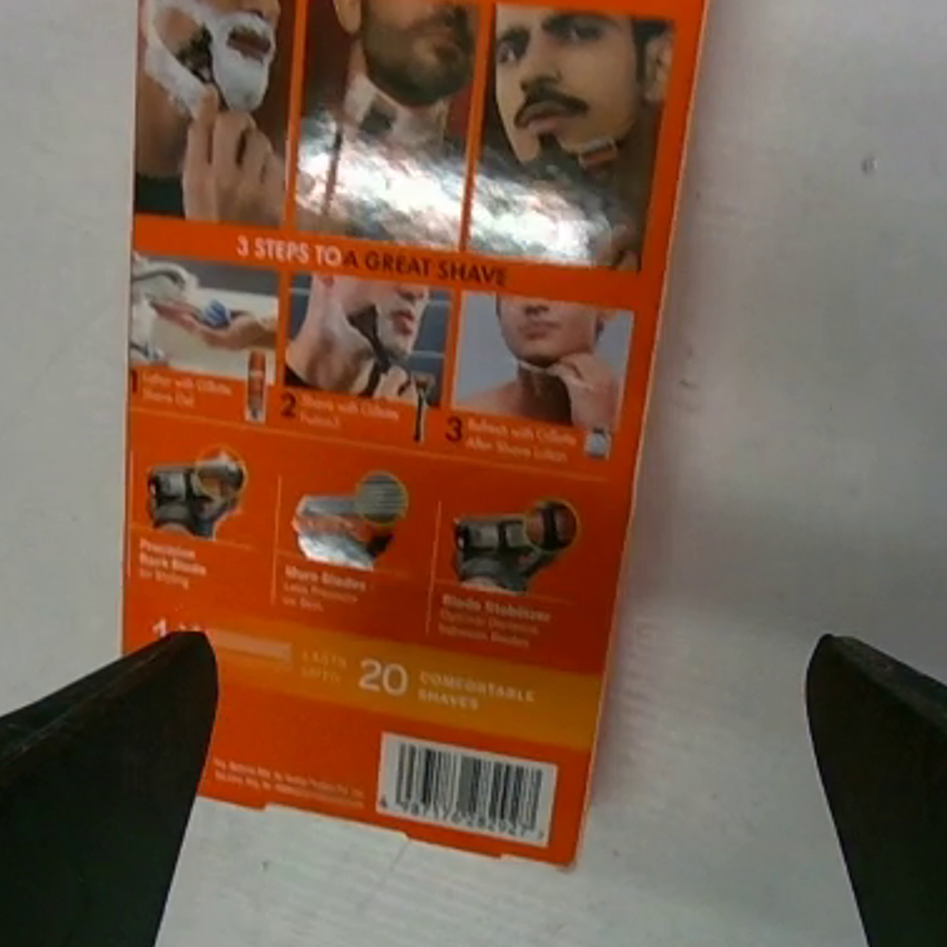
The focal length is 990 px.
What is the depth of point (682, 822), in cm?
21.3
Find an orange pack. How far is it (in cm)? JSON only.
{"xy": [412, 126], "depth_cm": 16.6}
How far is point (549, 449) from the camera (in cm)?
17.5
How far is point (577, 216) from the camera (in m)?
0.17
